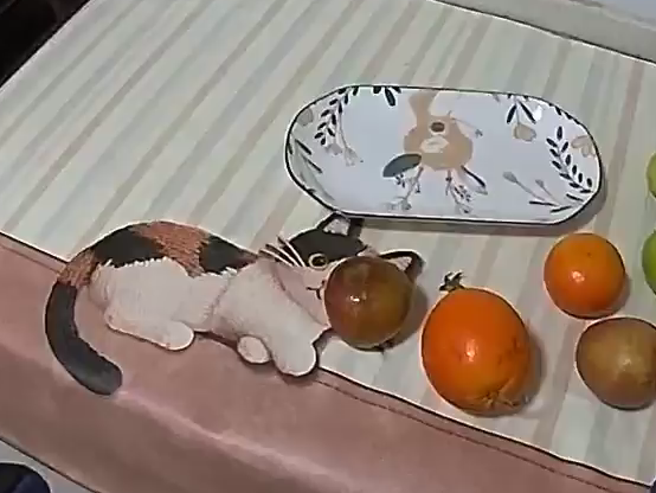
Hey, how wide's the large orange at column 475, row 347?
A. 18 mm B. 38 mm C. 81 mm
C. 81 mm
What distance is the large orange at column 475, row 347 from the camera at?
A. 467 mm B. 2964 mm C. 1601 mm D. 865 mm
A. 467 mm
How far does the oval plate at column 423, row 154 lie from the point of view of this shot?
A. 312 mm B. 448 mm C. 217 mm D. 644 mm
D. 644 mm
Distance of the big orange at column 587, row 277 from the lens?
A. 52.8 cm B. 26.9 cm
A. 52.8 cm
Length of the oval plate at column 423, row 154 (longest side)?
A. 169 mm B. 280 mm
B. 280 mm
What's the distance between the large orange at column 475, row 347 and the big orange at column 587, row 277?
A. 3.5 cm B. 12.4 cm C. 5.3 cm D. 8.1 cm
B. 12.4 cm
